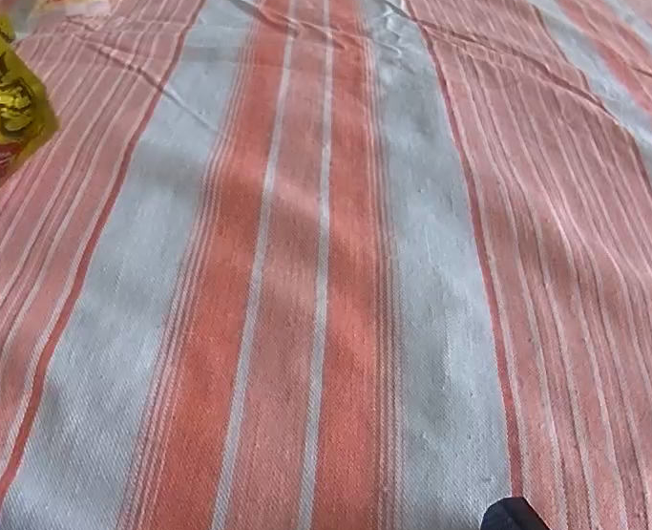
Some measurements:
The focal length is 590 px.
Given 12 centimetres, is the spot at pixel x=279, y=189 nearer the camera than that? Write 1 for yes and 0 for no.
0
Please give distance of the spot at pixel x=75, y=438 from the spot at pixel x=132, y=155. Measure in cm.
10.2 centimetres
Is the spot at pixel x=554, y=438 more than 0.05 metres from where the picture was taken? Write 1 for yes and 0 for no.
1
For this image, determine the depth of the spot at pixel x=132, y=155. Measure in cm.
18.5 centimetres
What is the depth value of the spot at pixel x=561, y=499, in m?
0.119 metres
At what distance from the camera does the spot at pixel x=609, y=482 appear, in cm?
12.4 centimetres
